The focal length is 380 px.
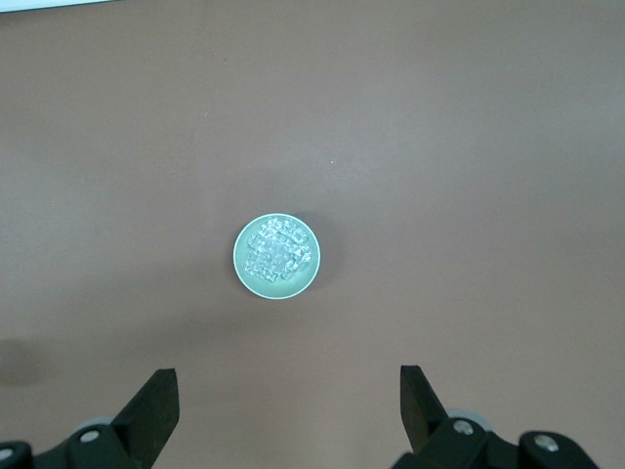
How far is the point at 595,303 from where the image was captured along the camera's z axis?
67.2cm

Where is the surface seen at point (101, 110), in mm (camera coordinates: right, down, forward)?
(-347, -203, 607)

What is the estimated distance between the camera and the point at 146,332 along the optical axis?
63.9cm

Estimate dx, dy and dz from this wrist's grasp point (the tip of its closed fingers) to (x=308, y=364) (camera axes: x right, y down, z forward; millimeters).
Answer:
(-1, 164, 492)

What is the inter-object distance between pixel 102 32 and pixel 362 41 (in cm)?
41.9

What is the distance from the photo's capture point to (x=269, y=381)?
0.655m

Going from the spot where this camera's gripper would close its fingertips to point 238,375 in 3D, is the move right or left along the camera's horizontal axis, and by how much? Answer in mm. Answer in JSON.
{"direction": "left", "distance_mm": 121}

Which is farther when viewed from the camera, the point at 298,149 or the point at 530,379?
the point at 530,379

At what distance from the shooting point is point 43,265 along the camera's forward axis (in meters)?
0.622

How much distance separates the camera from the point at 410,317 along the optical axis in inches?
25.88

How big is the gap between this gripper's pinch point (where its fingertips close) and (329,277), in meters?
0.483

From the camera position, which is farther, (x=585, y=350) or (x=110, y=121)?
(x=585, y=350)

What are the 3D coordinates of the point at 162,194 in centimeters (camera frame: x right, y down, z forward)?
(-25.1, -6.8, 62.3)

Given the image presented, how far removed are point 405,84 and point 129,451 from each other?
638mm

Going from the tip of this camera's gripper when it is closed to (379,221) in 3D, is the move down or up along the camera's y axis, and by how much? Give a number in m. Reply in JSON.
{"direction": "up", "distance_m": 0.085}

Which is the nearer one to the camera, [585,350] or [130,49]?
[130,49]

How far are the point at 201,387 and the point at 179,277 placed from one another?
0.195 meters

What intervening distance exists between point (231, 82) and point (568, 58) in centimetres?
56.9

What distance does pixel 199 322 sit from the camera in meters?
0.642

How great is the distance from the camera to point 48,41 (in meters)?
0.595

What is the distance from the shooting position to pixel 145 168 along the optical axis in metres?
0.618

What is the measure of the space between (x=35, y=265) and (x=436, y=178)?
2.250 ft

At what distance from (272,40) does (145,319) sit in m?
0.509

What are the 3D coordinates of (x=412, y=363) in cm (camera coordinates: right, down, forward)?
(17.2, 22.5, 66.4)

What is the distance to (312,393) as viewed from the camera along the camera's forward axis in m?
0.661
